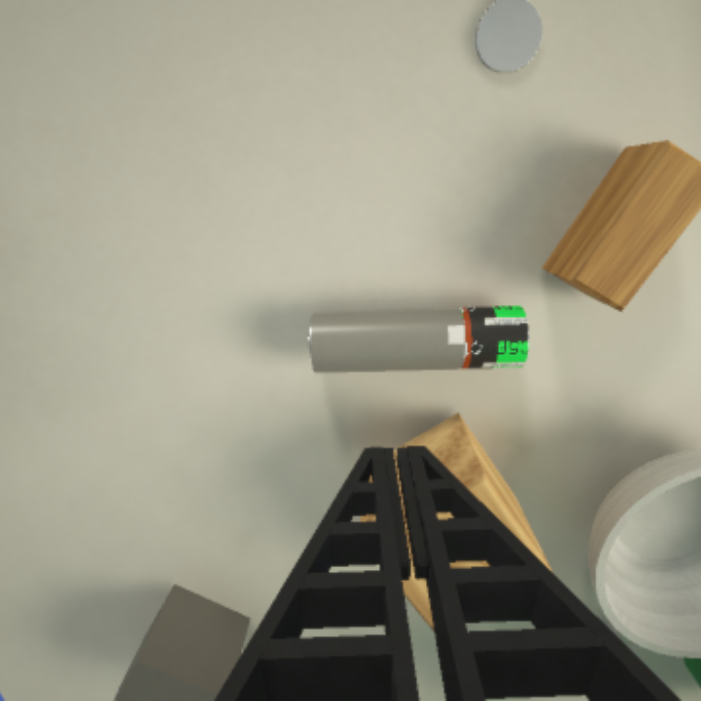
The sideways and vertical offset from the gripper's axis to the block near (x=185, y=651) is 7.4 cm left and 12.3 cm down.
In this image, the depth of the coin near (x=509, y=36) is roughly 14.6 cm.
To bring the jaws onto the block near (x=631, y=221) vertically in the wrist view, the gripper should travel 3.9 cm up.
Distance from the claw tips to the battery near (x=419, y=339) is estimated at 5.5 cm.
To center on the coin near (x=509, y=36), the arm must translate right.
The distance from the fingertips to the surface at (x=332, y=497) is 9.8 cm.
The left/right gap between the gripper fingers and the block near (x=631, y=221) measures 7.1 cm right.
